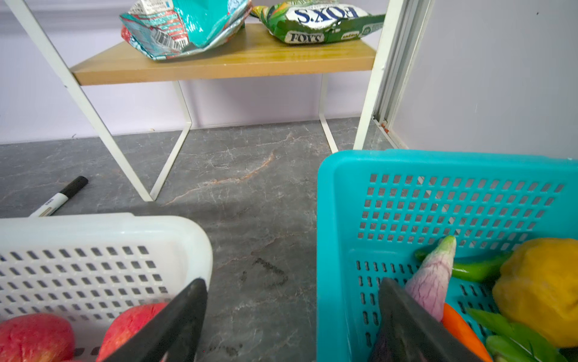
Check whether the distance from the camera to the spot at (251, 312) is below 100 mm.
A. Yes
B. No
B. No

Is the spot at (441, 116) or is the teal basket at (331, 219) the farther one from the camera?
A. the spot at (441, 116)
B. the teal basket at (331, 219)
A. the spot at (441, 116)

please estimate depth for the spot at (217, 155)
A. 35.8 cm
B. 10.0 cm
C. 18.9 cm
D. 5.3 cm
A. 35.8 cm

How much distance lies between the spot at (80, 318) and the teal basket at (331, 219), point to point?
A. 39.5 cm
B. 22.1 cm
B. 22.1 cm

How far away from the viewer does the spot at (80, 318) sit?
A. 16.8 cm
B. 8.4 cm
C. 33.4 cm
A. 16.8 cm

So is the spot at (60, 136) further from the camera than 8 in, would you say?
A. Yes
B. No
A. Yes

